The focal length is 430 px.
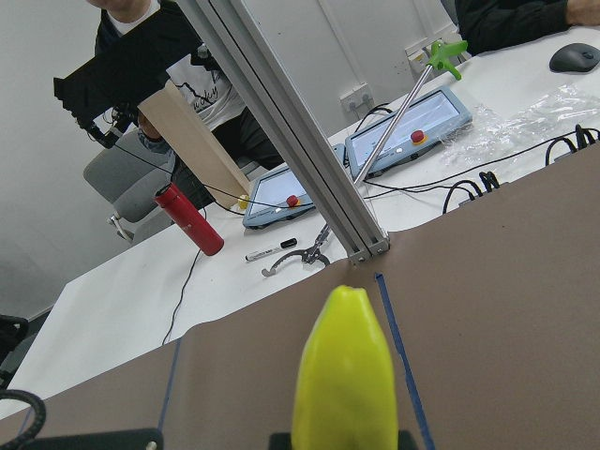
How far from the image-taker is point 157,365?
31.22 inches

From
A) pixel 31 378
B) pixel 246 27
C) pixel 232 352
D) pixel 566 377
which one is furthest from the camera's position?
pixel 31 378

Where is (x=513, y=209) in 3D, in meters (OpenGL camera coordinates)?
(0.298, 0.020, -0.608)

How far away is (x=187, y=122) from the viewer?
1202mm

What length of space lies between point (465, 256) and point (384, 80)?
2070 mm

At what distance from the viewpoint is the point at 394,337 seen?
1.842 ft

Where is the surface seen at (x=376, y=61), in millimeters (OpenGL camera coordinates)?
(416, 898, -2400)

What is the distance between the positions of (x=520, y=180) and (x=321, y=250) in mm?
427

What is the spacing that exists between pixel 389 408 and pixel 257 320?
2.052ft

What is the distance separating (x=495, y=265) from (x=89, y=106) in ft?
3.505

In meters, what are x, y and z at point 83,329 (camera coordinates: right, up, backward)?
(-0.639, -0.312, -1.274)

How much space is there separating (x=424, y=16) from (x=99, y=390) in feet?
7.467

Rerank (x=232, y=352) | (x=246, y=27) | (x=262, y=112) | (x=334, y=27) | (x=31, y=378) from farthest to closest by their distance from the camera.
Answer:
(x=334, y=27), (x=31, y=378), (x=232, y=352), (x=262, y=112), (x=246, y=27)

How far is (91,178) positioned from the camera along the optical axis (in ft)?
8.041

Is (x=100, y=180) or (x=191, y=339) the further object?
(x=100, y=180)

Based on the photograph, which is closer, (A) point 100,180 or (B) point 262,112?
(B) point 262,112

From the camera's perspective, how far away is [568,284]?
488 mm

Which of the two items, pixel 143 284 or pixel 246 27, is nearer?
pixel 246 27

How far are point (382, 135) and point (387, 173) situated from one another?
0.317 feet

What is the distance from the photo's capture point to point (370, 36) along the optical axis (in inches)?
91.33

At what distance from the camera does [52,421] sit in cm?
84.4

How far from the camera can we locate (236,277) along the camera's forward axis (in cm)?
104.3

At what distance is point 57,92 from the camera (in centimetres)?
112.2
